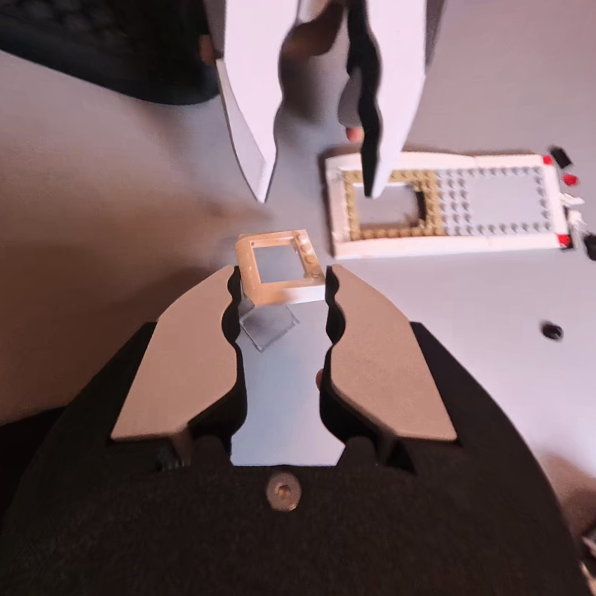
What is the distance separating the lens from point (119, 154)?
17.1cm

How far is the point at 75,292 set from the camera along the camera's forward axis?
16.0 cm

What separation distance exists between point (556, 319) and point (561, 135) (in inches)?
5.41

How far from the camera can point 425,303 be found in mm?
192

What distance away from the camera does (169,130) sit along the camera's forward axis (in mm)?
177

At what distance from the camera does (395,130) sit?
13.5cm

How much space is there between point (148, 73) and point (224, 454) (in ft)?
0.681

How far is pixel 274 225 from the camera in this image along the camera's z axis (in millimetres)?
182

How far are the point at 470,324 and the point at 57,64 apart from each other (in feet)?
0.999

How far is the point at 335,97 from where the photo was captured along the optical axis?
0.643ft

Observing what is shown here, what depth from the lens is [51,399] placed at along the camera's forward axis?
15.4 cm

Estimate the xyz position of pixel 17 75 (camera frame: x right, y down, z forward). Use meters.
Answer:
(-0.173, -0.137, 0.165)

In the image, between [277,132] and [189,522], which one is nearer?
[189,522]

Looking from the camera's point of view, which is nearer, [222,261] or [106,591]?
[106,591]

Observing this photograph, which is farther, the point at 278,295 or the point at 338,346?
the point at 278,295

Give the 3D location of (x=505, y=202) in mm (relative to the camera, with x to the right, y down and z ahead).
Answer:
(139, -65, 200)

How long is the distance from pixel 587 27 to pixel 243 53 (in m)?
0.306
